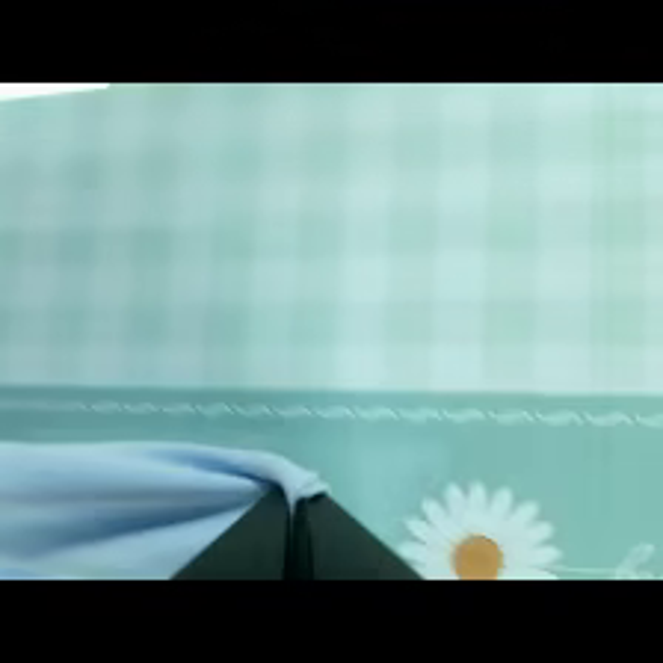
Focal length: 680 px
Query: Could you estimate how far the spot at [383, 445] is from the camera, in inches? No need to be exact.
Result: 23 in
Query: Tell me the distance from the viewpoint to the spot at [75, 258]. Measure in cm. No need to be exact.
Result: 66 cm
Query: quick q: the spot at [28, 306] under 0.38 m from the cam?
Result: no
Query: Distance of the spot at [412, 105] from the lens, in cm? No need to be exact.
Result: 61 cm
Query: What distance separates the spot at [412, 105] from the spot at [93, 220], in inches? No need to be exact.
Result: 13 in
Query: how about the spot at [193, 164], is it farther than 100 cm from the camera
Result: no
